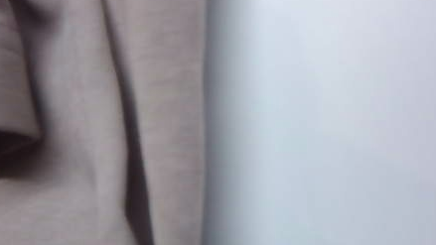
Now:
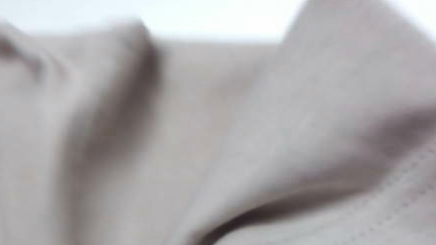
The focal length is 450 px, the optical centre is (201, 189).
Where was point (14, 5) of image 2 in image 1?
out of view
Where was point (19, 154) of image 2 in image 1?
out of view
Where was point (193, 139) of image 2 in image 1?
out of view
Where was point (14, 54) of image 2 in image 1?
out of view
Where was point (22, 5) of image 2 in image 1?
out of view
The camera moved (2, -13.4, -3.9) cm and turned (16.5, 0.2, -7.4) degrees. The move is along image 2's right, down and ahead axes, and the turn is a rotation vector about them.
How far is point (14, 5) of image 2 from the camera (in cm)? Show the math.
Match in image 1: out of view, so can't triangulate
Estimated depth: about 23.1 cm
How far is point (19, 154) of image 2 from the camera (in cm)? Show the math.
Match in image 1: out of view, so can't triangulate
Estimated depth: about 20.3 cm
